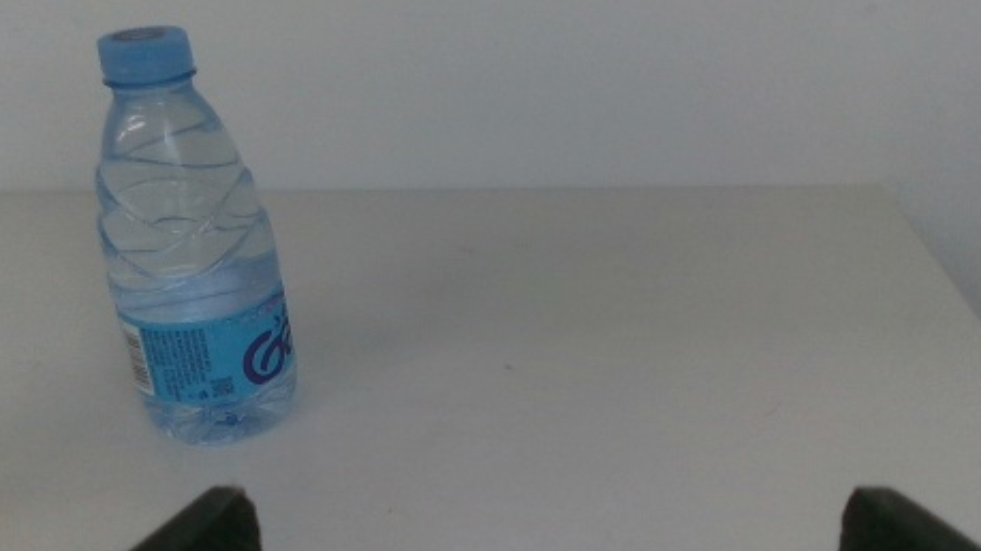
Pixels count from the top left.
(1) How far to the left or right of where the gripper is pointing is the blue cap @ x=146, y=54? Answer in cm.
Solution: My estimate is 13.0 cm to the left.
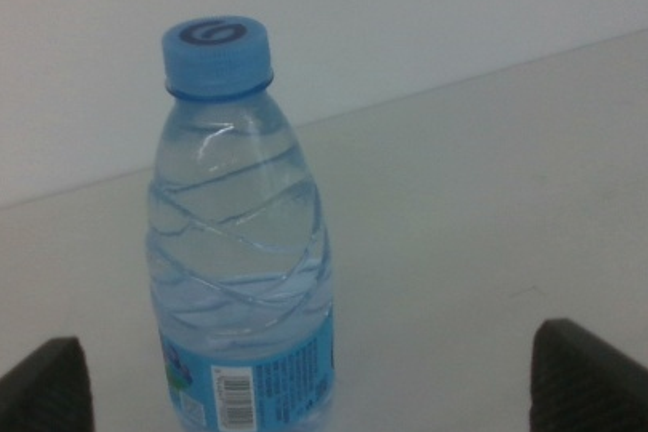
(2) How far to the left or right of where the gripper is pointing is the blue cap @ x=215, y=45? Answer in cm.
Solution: My estimate is 2.7 cm to the left.
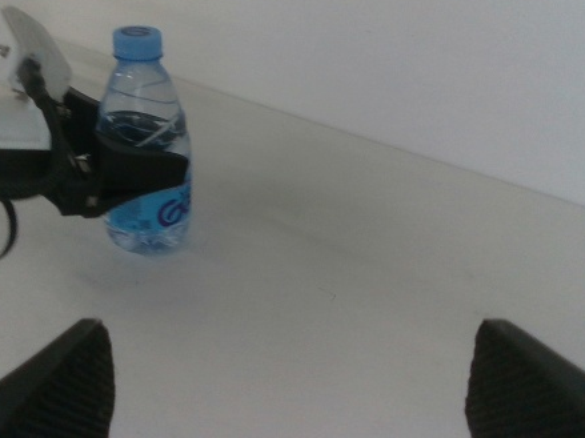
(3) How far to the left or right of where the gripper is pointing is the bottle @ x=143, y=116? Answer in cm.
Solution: My estimate is 8.6 cm to the left.
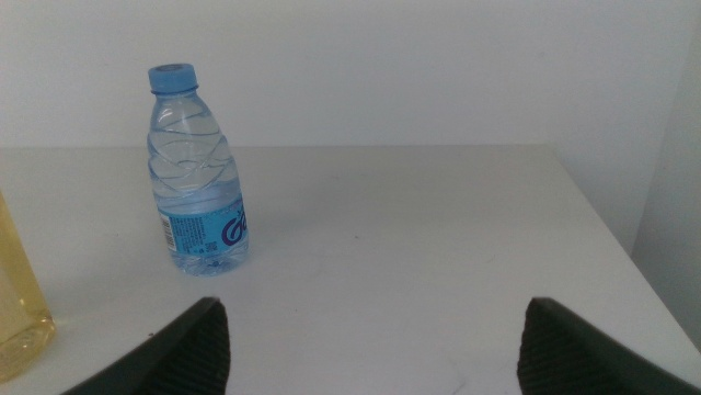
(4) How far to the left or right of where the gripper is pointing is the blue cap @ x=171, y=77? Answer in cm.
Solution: My estimate is 13.0 cm to the left.
